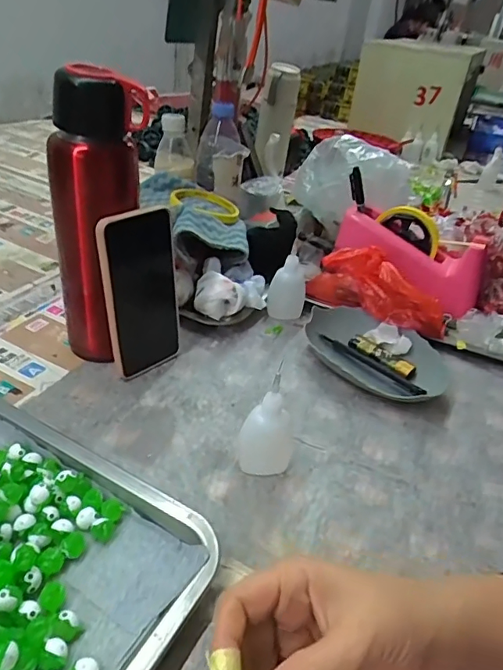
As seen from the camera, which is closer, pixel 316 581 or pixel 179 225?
pixel 316 581

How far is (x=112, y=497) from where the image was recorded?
14.59 inches

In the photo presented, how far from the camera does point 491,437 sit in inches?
18.83

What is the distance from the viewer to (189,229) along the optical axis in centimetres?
55.6

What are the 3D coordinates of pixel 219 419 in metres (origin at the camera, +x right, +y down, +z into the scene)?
(-0.030, 0.079, 0.466)

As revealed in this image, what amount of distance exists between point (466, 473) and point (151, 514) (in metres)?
0.272

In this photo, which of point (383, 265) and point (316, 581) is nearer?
point (316, 581)

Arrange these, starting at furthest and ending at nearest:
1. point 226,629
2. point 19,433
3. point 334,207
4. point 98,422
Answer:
point 334,207 → point 98,422 → point 19,433 → point 226,629

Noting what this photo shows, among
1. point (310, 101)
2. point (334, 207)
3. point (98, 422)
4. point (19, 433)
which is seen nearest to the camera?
point (19, 433)

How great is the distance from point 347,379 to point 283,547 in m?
0.206

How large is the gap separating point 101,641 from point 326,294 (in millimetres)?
436

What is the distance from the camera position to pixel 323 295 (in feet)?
2.039

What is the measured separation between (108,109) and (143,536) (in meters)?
0.334

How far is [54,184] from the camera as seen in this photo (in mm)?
434

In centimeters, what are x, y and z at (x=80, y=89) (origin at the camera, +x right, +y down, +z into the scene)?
(-13.4, -19.2, 39.0)

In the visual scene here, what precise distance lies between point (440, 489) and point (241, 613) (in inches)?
9.98

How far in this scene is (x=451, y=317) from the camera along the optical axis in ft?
2.045

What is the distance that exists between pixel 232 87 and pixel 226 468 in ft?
1.841

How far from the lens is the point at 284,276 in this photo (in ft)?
1.954

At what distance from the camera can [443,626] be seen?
23.3 cm

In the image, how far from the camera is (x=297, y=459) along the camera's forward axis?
0.436 metres

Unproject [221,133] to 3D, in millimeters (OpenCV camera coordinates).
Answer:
(-45, -301, 746)

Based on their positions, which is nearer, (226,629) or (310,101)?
(226,629)
